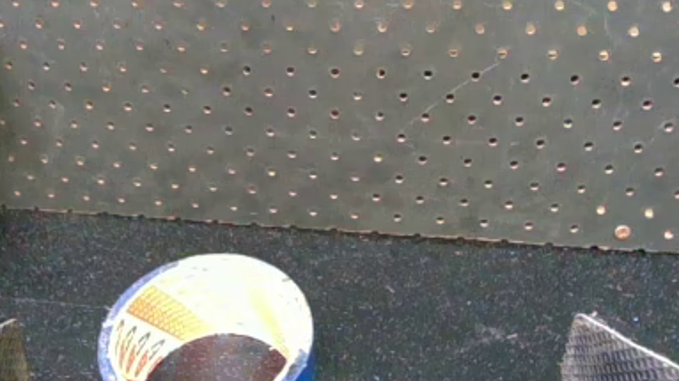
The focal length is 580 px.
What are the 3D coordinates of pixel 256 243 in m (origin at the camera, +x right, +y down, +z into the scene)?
(-0.052, 0.032, 0.359)

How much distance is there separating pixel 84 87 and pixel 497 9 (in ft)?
0.799

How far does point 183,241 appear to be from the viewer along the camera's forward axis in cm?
35.9

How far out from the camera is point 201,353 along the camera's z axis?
0.290 metres

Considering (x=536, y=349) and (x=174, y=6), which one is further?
(x=174, y=6)

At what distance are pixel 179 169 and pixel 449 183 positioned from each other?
0.540 ft

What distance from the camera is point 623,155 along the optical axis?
32.3 cm

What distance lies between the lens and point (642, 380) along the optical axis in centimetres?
8.4

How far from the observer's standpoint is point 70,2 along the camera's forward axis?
32.0 cm

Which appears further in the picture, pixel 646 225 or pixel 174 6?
pixel 646 225

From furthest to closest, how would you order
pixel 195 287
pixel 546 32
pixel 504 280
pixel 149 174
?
pixel 149 174
pixel 504 280
pixel 546 32
pixel 195 287

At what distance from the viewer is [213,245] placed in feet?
1.172

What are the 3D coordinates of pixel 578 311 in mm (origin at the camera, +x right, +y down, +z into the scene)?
(122, 61, 311)

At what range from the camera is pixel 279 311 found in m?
0.266

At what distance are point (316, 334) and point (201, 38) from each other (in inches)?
6.85

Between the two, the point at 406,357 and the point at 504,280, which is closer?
the point at 406,357

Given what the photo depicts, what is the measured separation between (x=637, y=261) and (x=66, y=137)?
350 millimetres

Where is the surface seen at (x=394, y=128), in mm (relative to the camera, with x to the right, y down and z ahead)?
(30, -36, 331)

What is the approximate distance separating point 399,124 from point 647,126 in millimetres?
129

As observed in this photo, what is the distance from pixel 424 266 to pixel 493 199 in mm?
56

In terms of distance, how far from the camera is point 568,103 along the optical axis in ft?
1.030

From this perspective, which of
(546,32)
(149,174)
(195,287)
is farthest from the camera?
(149,174)

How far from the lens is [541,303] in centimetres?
31.6
